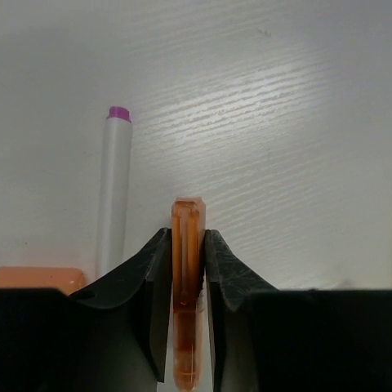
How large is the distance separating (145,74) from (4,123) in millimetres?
75

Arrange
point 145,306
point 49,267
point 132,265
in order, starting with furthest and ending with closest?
point 49,267
point 132,265
point 145,306

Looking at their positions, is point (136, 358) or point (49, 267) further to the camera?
point (49, 267)

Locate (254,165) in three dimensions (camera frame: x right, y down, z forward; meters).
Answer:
(0.031, -0.016, 0.167)

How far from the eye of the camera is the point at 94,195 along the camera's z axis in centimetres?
16.2

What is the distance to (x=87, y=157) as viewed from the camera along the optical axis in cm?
16.3

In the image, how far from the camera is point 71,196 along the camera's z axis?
0.161 m

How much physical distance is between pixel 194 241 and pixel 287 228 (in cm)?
6.5

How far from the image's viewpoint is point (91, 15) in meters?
0.166

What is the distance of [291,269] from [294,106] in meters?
0.087

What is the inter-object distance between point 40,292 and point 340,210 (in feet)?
0.537

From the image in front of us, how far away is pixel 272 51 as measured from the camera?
0.560 ft

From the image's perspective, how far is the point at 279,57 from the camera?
0.171m

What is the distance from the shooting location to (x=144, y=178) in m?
0.164

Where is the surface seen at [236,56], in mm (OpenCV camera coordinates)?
(21, -74, 170)

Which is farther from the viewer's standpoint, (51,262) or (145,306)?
(51,262)

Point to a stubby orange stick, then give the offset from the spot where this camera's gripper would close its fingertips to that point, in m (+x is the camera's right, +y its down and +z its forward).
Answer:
(187, 216), offset (0.000, -0.010, -0.027)

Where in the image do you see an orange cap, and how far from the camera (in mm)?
(38, 279), 146 mm

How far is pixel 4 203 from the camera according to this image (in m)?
0.159
